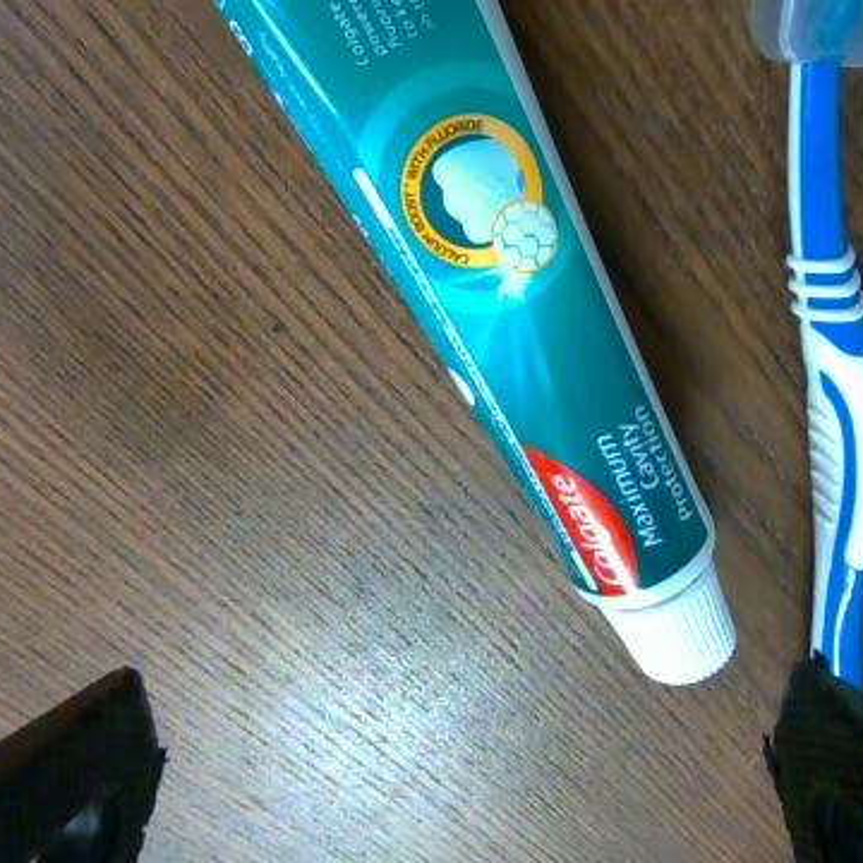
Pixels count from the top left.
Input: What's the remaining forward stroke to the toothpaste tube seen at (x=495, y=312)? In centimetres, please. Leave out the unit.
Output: 1.2
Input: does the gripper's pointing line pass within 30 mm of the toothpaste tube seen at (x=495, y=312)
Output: Nope
